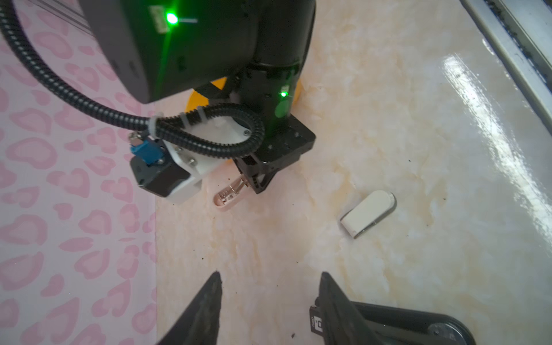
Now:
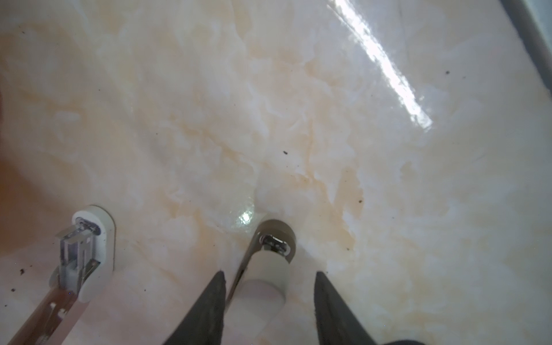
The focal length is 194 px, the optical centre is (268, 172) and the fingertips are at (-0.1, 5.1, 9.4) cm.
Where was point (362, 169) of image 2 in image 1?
[450, 182]
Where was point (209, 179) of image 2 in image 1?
[363, 161]
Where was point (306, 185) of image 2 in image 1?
[415, 180]
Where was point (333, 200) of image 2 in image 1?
[427, 193]
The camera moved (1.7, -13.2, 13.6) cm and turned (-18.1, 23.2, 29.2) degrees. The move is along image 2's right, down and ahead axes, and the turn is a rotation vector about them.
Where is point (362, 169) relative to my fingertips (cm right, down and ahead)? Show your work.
Match in image 1: (450, 182)
Lens distortion: small
Corrected for the turn = (450, 182) rotated by (18.1, -23.2, -29.2) degrees = (321, 65)
Disparity in y = 65 - 169 = -104 px
Pixels from centre = 65 - 172 = -107 px
Depth = (focal length * move down - pixels from centre * move ahead) / disparity = (194 * (-13.2) - (-107) * 13.6) / (-104) = (-2560.8 - (-1455.2)) / (-104) = -1105.6 / (-104) = 10.6 cm
Right of the camera = (x - centre x) * depth / focal length = (362 - 268) * 10.6 / 194 = 5.1 cm
Down from the camera = (y - centre y) * depth / focal length = (169 - 172) * 10.6 / 194 = -0.2 cm
Offset = (right, down, depth) - fingertips = (5.1, -0.2, 10.6) - (-0.1, 5.1, 9.4) = (5.2, -5.3, 1.2) cm
If I closed now, would that point be between the fingertips? no
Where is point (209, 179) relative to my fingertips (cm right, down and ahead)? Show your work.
Match in image 1: (363, 161)
Lens distortion: small
Corrected for the turn = (363, 161) rotated by (18.1, -23.2, -29.2) degrees = (252, 75)
Disparity in y = 75 - 179 = -104 px
Pixels from centre = 75 - 172 = -97 px
Depth = (focal length * move down - pixels from centre * move ahead) / disparity = (194 * (-13.2) - (-97) * 13.6) / (-104) = (-2560.8 - (-1319.2)) / (-104) = -1241.6 / (-104) = 11.9 cm
Right of the camera = (x - centre x) * depth / focal length = (209 - 268) * 11.9 / 194 = -3.6 cm
Down from the camera = (y - centre y) * depth / focal length = (179 - 172) * 11.9 / 194 = 0.4 cm
Offset = (right, down, depth) - fingertips = (-3.6, 0.4, 11.9) - (-0.1, 5.1, 9.4) = (-3.5, -4.7, 2.5) cm
If I closed now, would that point be between the fingertips? no
